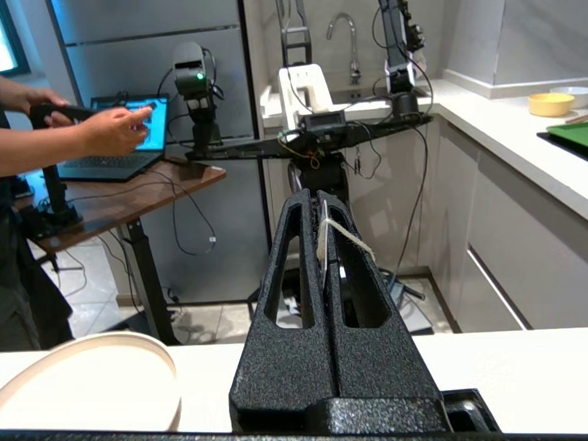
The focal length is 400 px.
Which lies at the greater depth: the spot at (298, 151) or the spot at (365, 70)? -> the spot at (365, 70)
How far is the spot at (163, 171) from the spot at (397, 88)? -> 2.6 ft
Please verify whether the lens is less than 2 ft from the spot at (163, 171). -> nope
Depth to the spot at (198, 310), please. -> 6.1 ft
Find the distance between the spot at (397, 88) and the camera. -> 4.4 ft
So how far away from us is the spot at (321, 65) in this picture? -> 6.2 ft
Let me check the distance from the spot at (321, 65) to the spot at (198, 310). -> 4.2 ft
